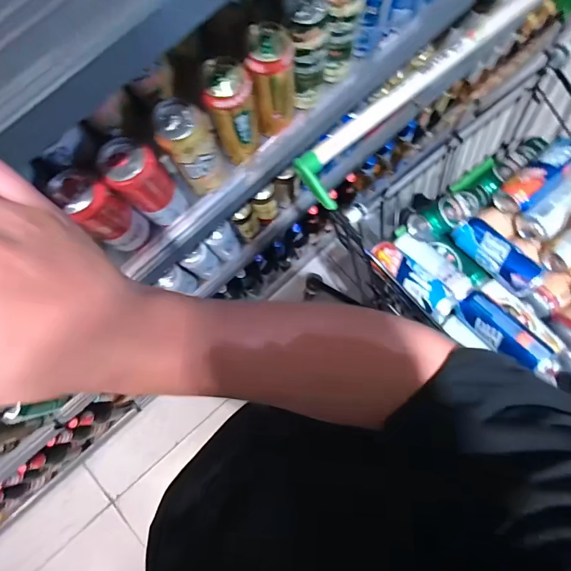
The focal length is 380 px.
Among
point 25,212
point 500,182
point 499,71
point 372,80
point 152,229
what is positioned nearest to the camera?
point 25,212

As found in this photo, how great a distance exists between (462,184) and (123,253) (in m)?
0.66

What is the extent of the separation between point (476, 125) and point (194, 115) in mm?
475

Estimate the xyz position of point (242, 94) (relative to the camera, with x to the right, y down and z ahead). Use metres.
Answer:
(-0.052, -0.233, 0.460)

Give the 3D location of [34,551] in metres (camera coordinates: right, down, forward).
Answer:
(-1.015, 1.076, 1.523)

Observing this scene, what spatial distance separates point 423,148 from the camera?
124.2 centimetres

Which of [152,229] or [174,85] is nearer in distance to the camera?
[174,85]

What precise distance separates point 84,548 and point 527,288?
1.74 meters

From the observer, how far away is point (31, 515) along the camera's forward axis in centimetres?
149.7

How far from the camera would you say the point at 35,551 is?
1524 mm

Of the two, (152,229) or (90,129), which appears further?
(152,229)

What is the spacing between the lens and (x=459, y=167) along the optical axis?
0.72m

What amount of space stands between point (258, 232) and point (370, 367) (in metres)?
0.71

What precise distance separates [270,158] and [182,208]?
16.4cm

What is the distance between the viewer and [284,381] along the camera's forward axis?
0.24 metres

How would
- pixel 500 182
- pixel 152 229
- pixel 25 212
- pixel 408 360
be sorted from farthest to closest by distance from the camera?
1. pixel 500 182
2. pixel 152 229
3. pixel 408 360
4. pixel 25 212

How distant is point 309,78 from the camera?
55.8 cm

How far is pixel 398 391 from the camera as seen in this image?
0.25 m

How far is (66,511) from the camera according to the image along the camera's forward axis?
5.019ft

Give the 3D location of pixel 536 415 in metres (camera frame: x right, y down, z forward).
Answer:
(0.135, 0.070, 0.203)

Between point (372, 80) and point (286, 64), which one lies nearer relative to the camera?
point (286, 64)

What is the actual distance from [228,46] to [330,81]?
183mm

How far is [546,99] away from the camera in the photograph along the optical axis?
2.393 ft
